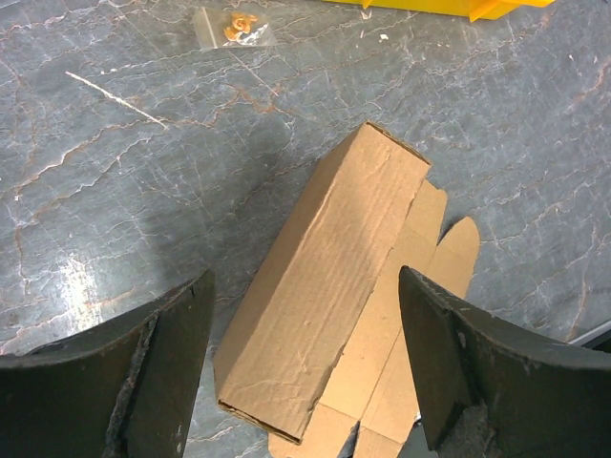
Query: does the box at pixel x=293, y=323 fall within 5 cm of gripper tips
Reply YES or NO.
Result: NO
